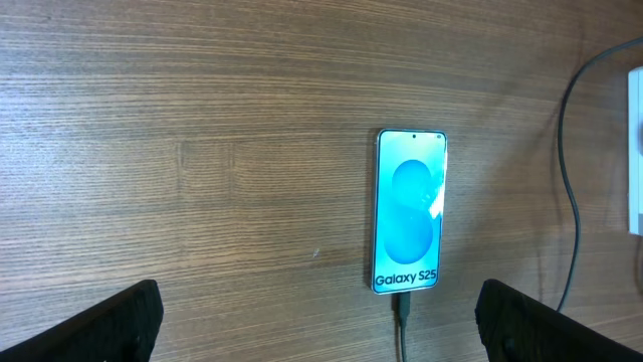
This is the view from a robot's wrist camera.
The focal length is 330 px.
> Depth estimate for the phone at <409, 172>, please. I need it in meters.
0.29 meters
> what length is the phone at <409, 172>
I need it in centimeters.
15 centimeters
